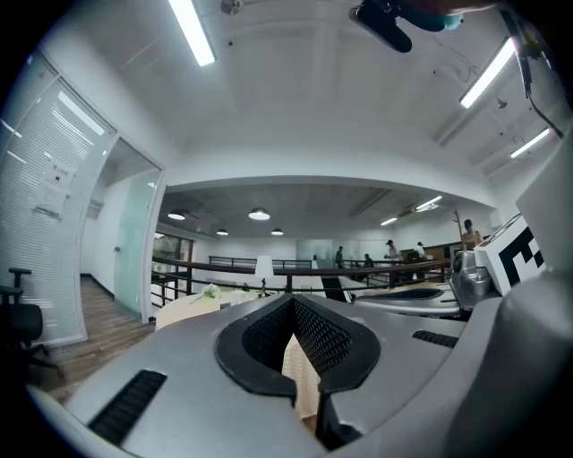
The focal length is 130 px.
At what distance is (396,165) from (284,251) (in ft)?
17.877

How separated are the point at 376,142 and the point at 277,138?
1532 mm

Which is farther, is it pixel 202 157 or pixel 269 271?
pixel 202 157

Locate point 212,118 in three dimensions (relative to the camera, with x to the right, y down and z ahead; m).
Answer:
(-1.354, -1.920, 1.791)

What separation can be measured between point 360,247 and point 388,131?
5655 millimetres

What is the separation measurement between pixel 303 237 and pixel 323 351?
634.3cm

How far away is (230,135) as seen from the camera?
183.0cm

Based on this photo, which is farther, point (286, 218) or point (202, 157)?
point (286, 218)

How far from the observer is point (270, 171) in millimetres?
1650

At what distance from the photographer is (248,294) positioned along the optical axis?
1142 millimetres

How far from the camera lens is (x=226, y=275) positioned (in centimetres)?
595.4

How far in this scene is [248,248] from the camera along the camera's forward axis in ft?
20.667

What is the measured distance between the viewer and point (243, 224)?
6444 millimetres

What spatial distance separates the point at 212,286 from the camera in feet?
3.145

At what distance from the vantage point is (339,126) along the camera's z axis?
5.683 ft

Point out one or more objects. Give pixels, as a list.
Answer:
- wall sheets [55, 181]

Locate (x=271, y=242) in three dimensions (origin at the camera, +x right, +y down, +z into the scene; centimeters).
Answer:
(-87.1, 71.9, 636.8)

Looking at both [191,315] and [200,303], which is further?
[200,303]
